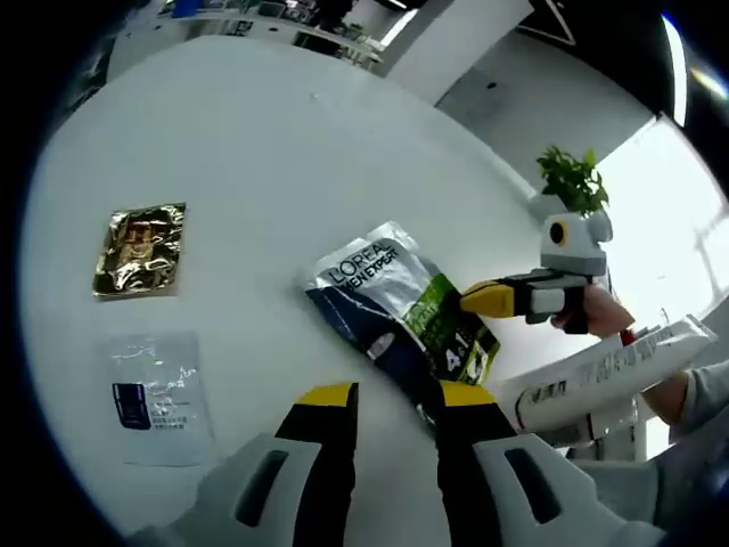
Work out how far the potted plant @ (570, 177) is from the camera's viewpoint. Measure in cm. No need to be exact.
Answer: 64cm from the camera.
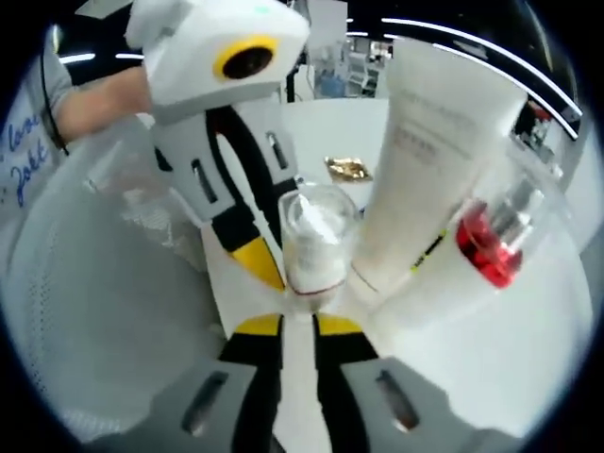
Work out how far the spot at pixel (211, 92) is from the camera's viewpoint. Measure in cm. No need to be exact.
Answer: 7cm from the camera.
